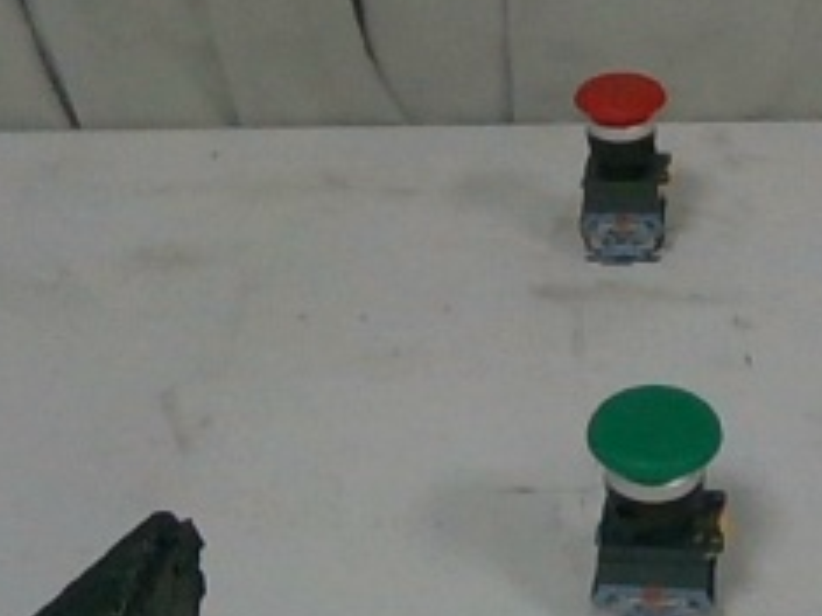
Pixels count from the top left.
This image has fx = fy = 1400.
<question>Starting a slow upward pan at the bottom of the picture, which would a viewer see before the other: the green button at x=655, y=435 or the red button at x=617, y=99?</question>
<answer>the green button</answer>
<question>If a cord tied at the lens exactly reached the red button at x=617, y=99, would it be too short for the green button at x=655, y=435?</question>
<answer>no</answer>
<question>Were the two exactly the same model, which would appear bigger in this gripper's view, the red button at x=617, y=99 or the green button at x=655, y=435?</question>
<answer>the green button</answer>
<question>Suppose a camera move to centre the red button at x=617, y=99 is too small. Which side of centre will the red button at x=617, y=99 still be on, left or right?</question>
<answer>right</answer>
